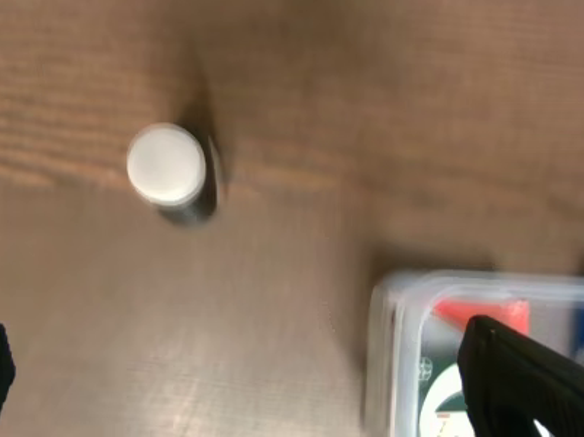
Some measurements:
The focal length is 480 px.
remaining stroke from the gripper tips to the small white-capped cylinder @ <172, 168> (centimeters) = 9
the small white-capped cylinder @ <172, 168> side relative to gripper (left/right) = left
